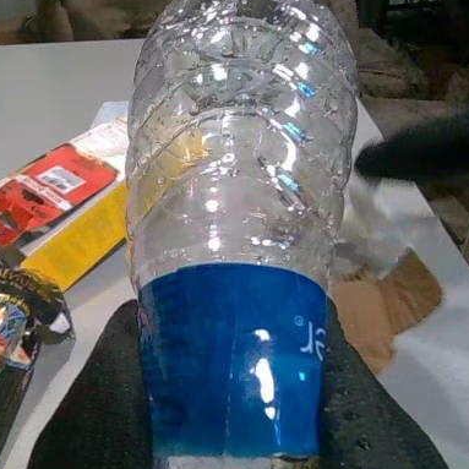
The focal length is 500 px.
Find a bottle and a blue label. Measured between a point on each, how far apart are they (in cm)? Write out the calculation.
Bottle: at (243, 120), depth: about 8.8 cm
Blue label: at (232, 333), depth: about 6.3 cm
Offset in the image plane: about 3.6 cm
Depth offset = 8.8 - 6.3 = 2.5 cm
Total distance = sqrt(offset in the image plane^2 + depth offset^2) = sqrt(3.6^2 + 2.5^2) = 4.4 cm
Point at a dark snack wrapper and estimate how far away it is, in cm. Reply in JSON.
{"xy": [17, 310], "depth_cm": 24.2}
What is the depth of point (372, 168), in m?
0.26
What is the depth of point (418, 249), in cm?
33.0
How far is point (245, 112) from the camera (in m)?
0.09
